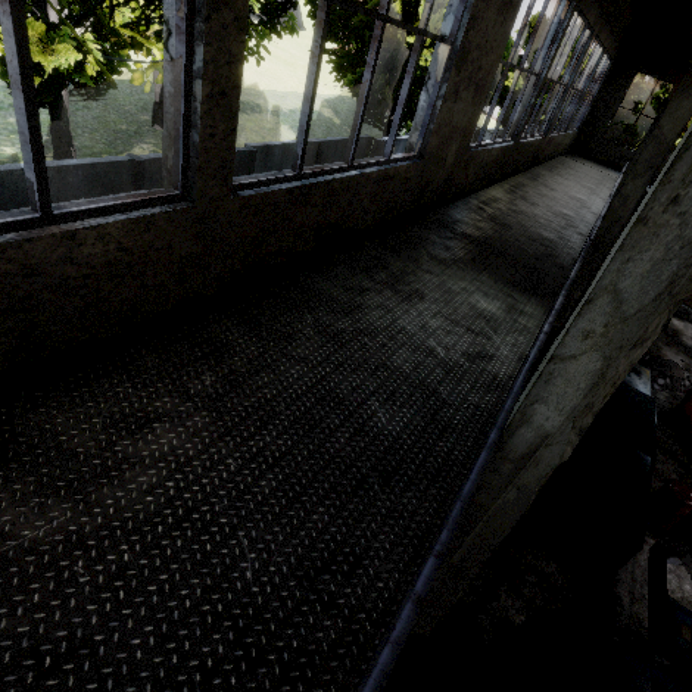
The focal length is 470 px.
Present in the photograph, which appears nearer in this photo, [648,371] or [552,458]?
[552,458]

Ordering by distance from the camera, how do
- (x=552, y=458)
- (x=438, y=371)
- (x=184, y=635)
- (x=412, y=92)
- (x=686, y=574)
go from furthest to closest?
(x=412, y=92) > (x=686, y=574) > (x=438, y=371) > (x=552, y=458) > (x=184, y=635)

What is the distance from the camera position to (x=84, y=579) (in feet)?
6.91

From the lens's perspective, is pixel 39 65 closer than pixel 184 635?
No

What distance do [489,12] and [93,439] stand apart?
261 inches

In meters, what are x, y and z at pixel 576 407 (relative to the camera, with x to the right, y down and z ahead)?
(1.50, 0.40, 2.91)

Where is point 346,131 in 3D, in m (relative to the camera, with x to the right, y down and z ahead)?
(0.25, -14.39, 33.70)

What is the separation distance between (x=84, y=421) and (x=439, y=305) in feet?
11.9

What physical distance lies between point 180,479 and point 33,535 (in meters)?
0.68

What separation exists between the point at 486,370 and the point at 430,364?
1.94ft

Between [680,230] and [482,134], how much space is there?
7224 mm

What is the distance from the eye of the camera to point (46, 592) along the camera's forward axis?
2.03m

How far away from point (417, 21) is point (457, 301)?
1781 centimetres

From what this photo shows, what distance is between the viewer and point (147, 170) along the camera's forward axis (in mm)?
8767

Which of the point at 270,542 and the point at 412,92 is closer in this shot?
the point at 270,542

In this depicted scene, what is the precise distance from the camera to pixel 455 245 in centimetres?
701

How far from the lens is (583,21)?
448 inches

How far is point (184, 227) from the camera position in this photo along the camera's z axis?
3.41 meters

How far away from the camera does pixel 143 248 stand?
3.19m

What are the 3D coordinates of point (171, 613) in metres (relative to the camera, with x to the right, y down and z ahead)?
(-0.76, 1.19, 2.06)

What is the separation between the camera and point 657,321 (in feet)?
8.36

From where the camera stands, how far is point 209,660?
1.93m

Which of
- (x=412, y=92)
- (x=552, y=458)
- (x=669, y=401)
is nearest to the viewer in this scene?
(x=552, y=458)
